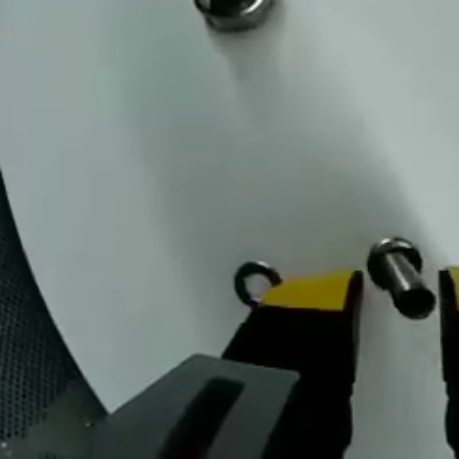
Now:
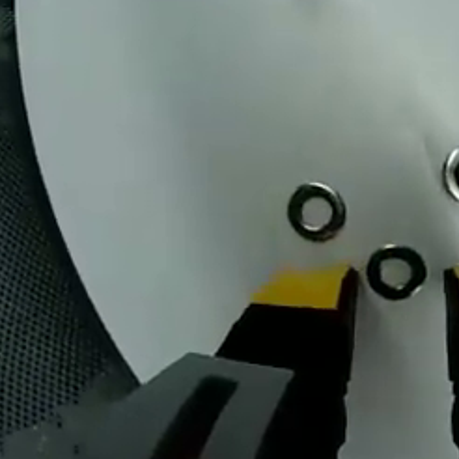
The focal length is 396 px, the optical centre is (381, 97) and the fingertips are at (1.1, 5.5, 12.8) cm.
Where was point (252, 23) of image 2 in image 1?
[204, 107]
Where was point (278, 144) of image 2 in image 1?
[230, 214]
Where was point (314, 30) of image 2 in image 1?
[267, 119]
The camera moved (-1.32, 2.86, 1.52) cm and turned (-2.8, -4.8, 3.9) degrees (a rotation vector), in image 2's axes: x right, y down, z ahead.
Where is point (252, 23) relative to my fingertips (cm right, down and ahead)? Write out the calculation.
In image 1: (204, 107)
Lens distortion: too large to triangulate
Depth ≈ 14.3 cm
Right of the camera ≈ -4.9 cm
Down from the camera ≈ -2.8 cm
Offset = (right, down, depth) - fingertips = (-4.9, -2.8, 14.3) - (1.1, 5.5, 12.8) = (-6.0, -8.3, 1.5) cm
Would closing now pinch that exact spot? no
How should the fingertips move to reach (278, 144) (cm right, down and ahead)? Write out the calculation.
In image 1: (230, 214)
Lens distortion: too large to triangulate
Depth ≈ 13.4 cm
Right of the camera = (x - centre x) × depth / focal length = (278 - 381) × 13.4 / 396 = -3.5 cm
Down from the camera = (y - centre y) × depth / focal length = (144 - 97) × 13.4 / 396 = 1.6 cm
Offset = (right, down, depth) - fingertips = (-3.5, 1.6, 13.4) - (1.1, 5.5, 12.8) = (-4.6, -3.9, 0.6) cm
Would closing now pinch that exact spot? no
